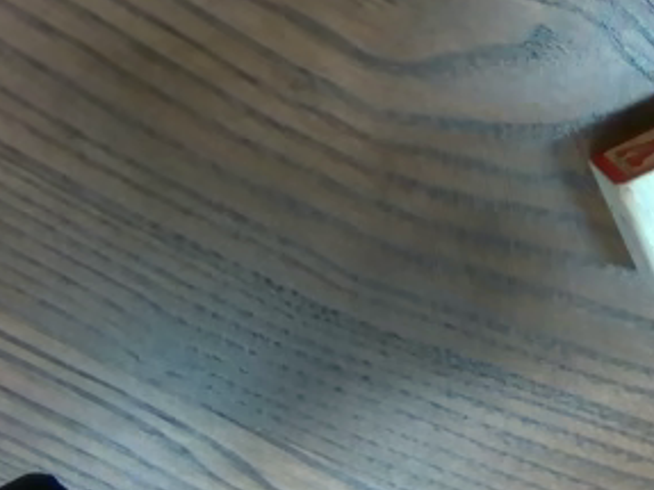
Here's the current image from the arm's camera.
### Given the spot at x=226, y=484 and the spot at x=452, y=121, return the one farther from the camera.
the spot at x=226, y=484

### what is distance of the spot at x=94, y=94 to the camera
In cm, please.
17.4 centimetres

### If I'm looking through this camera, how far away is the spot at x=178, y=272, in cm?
18.4 centimetres

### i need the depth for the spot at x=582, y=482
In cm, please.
18.5 centimetres

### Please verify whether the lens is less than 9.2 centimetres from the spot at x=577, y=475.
no

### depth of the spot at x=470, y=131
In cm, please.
16.4 centimetres

